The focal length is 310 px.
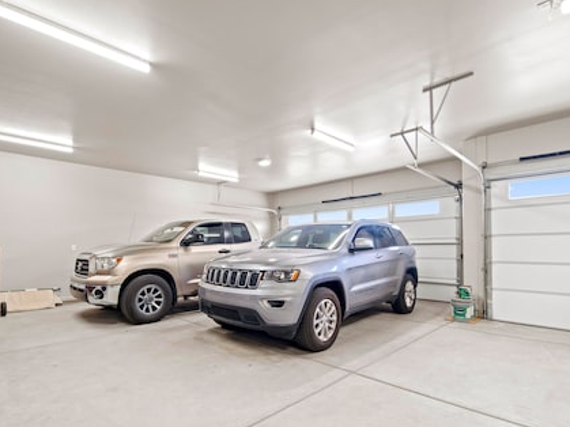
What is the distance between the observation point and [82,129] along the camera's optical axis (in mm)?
5423

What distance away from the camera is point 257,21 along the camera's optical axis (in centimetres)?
307

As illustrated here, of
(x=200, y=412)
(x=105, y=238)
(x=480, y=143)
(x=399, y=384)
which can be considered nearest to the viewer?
(x=200, y=412)

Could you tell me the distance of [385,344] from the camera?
4022 millimetres

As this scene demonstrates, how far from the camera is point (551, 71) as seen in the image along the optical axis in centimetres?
427

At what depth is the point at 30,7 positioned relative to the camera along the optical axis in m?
2.68

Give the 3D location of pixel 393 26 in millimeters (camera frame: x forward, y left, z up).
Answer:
(3272, -1021, 1783)

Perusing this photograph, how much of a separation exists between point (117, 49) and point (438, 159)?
7.54 metres

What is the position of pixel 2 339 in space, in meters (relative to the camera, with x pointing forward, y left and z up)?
(3.75, 3.96, -1.76)

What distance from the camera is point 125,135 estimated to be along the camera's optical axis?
228 inches

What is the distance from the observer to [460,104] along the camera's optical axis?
5076mm

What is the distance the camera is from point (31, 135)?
18.2 ft

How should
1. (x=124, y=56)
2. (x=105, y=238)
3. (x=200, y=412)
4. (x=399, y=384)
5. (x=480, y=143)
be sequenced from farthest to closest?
1. (x=105, y=238)
2. (x=480, y=143)
3. (x=124, y=56)
4. (x=399, y=384)
5. (x=200, y=412)

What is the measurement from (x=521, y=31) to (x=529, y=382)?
3.46m

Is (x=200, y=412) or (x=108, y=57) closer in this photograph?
(x=200, y=412)

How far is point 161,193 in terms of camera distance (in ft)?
29.6

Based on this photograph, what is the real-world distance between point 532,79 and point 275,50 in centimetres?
342

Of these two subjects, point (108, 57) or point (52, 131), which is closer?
point (108, 57)

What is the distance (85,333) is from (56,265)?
3.72 meters

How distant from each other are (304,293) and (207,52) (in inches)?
113

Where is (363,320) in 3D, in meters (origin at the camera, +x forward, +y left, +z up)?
(5.36, -1.35, -1.92)

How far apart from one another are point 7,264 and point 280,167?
22.4 feet

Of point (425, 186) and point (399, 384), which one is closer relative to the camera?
point (399, 384)
